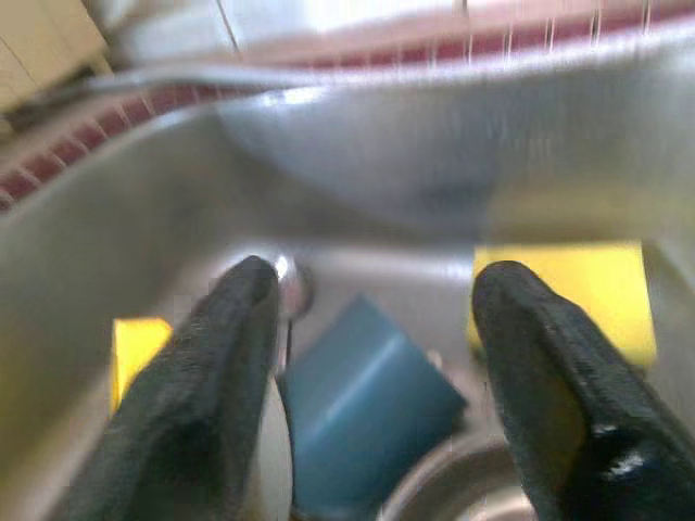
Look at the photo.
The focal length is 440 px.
### Camera distance of the surface at (521, 102) in centimetres? No need to be exact. Write numbers in words.
Twenty-one centimetres

### Between the surface at (313, 123) and the surface at (685, 89), which is at greater depth?
The surface at (313, 123)

### What's the depth to the surface at (548, 182) in centimetres? No need to be exact. Write numbers in words.
Twenty-four centimetres

### Range to the surface at (49, 459) in centimetres? No need to be exact. Write numbers in words.
Twenty-seven centimetres

